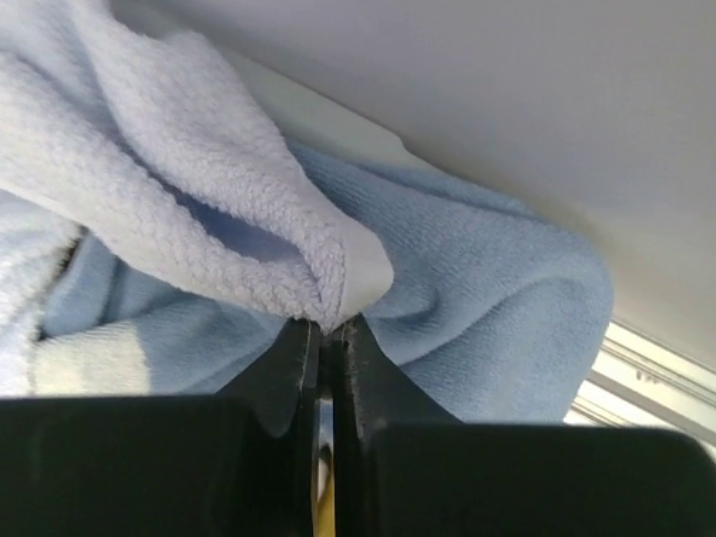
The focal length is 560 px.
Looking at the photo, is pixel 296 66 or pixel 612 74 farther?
pixel 296 66

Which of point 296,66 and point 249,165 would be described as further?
point 296,66

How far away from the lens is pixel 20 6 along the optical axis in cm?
17.3

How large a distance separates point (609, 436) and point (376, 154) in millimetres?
169

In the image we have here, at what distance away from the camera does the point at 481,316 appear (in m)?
0.183

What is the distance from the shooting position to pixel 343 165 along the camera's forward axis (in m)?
0.180

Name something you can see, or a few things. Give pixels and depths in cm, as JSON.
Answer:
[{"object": "light blue towel", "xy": [493, 269], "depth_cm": 17.2}, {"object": "pale whitish-blue towel", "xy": [137, 184], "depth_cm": 15.0}]

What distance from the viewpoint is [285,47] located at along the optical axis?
0.591ft

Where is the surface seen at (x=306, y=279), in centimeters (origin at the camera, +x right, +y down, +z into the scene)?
(-1.3, 0.3, 13.6)

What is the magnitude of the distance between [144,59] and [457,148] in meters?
0.104

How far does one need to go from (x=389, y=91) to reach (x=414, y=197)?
0.112 ft

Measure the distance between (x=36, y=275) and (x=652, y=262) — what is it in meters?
0.249

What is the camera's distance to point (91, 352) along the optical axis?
0.771ft

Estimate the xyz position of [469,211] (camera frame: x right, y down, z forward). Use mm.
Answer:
(34, -18, 173)

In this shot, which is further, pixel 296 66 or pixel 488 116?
pixel 296 66

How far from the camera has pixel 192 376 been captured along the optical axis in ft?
0.780

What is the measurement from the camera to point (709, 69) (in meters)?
0.101

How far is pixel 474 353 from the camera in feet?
0.609
